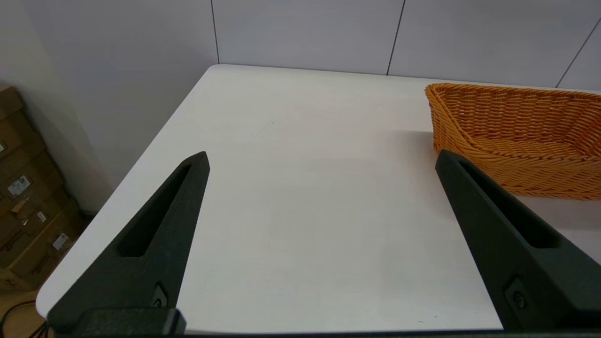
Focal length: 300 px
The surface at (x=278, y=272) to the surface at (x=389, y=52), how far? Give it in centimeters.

That's roughly 57 centimeters.

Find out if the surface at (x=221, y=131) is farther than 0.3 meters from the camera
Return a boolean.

true

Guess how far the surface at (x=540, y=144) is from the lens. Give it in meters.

0.51 meters from the camera.

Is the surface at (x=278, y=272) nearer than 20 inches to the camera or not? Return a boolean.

true

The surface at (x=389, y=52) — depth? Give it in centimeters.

I'd estimate 68 centimeters.

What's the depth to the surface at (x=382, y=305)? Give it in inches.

About 11 inches from the camera.

